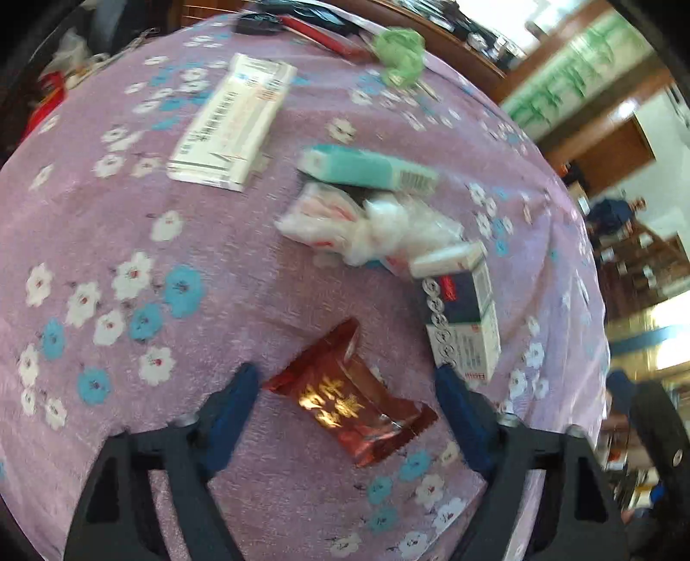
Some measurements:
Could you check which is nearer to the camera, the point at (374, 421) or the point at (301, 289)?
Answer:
the point at (374, 421)
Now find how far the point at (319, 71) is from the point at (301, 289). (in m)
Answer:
0.255 metres
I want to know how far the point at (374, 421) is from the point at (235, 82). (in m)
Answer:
0.241 metres
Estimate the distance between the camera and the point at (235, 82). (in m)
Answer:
0.140 metres
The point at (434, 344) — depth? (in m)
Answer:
0.149 metres
